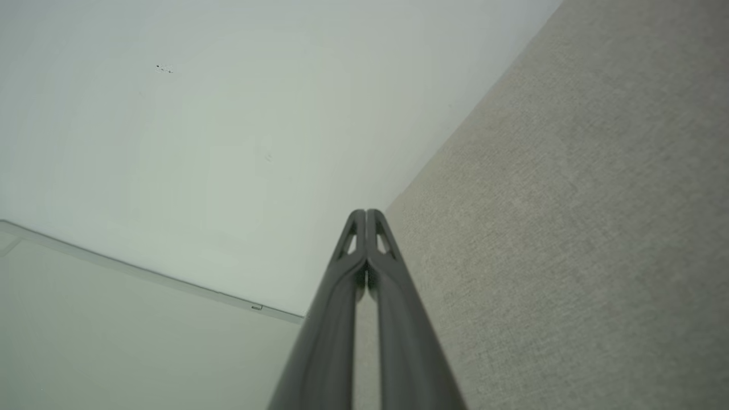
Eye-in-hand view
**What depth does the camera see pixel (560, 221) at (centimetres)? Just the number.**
18.7

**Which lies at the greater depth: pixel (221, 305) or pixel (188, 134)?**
pixel (221, 305)

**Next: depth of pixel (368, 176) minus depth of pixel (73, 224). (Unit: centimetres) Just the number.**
-15.8

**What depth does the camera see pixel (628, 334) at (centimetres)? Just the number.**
13.2

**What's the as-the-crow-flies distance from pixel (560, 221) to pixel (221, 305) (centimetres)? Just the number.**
106.5

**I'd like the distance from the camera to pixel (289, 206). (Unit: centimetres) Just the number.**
75.0

